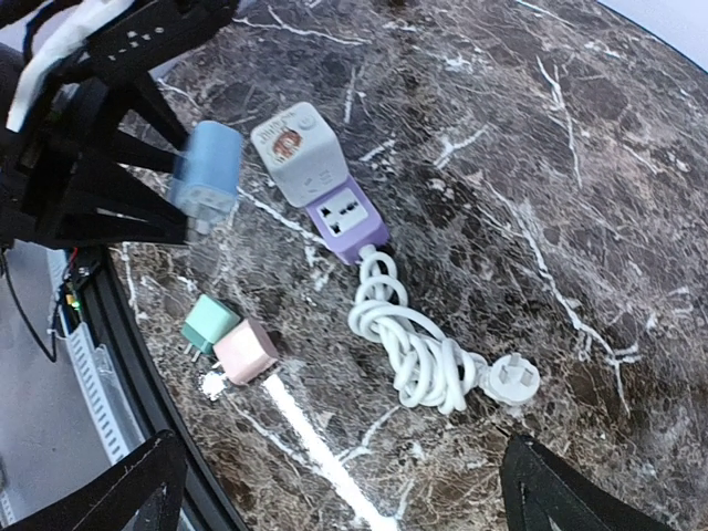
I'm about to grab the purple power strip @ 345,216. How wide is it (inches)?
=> Approximately 1.9 in.
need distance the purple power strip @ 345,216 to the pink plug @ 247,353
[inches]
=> Roughly 5.5 in in a straight line.
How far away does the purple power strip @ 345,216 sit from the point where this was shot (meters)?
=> Depth: 0.311 m.
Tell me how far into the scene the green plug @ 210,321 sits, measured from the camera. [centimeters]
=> About 32.3 cm.
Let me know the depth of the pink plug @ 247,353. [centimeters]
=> About 30.2 cm from the camera.
